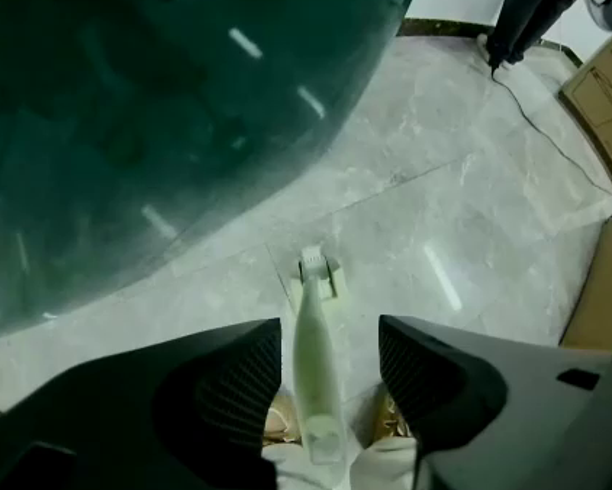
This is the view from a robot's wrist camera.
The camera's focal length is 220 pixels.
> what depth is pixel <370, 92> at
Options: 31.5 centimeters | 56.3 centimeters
56.3 centimeters
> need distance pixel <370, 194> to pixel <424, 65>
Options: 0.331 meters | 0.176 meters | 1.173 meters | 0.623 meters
0.623 meters
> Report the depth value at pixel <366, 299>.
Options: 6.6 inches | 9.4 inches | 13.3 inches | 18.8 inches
18.8 inches
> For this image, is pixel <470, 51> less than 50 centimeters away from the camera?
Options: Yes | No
No
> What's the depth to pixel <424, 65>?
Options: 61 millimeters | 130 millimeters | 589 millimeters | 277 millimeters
589 millimeters
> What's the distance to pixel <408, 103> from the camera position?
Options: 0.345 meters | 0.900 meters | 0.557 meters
0.557 meters
